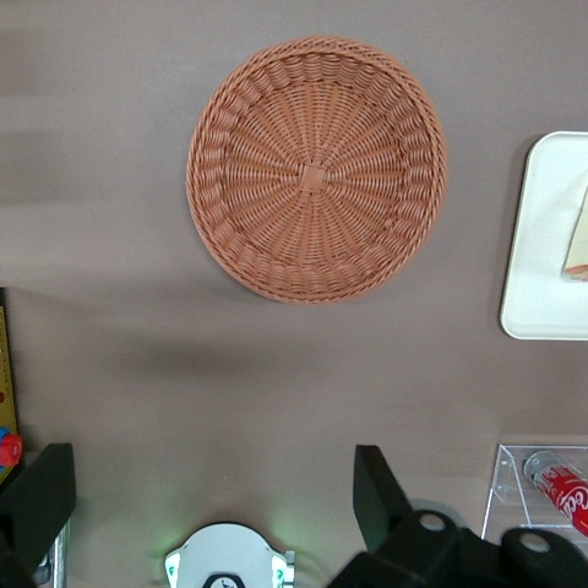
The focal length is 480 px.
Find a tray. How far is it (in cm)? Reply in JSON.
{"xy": [545, 306], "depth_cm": 63.3}
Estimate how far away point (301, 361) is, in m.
0.656
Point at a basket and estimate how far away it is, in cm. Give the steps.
Location: (316, 162)
Opposite edges: (316, 37), (316, 303)
Apparent span = 303 - 37 = 266 px
True span ≈ 29.0 cm
Depth = focal length * true span / apparent span = 480 * 29.0 / 266 = 52.3 cm
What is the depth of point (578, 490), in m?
0.601
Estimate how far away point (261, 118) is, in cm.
55.8
